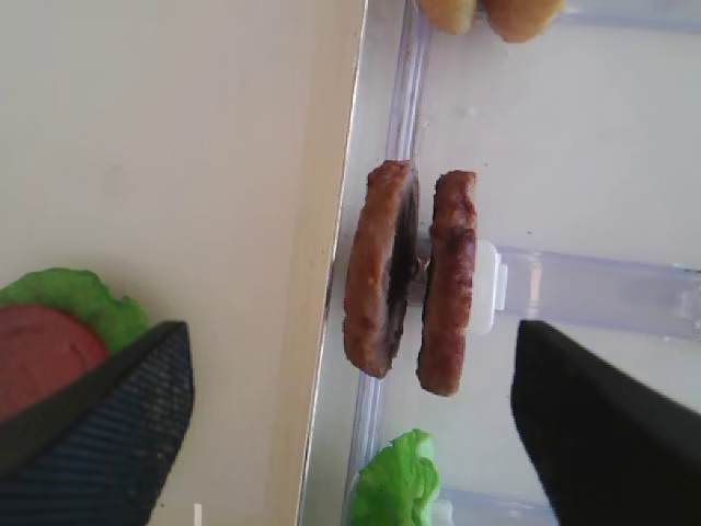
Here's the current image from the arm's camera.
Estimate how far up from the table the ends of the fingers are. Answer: 155 millimeters
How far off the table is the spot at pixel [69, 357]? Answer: 29 millimeters
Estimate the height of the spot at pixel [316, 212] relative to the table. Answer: 0 millimeters
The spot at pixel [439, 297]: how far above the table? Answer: 94 millimeters
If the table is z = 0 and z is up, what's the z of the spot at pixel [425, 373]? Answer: 81 millimeters
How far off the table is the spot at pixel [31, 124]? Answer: 0 millimeters
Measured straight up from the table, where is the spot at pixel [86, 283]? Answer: 21 millimeters
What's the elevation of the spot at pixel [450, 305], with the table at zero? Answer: 96 millimeters
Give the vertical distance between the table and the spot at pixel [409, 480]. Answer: 22 millimeters
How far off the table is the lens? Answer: 276 millimeters
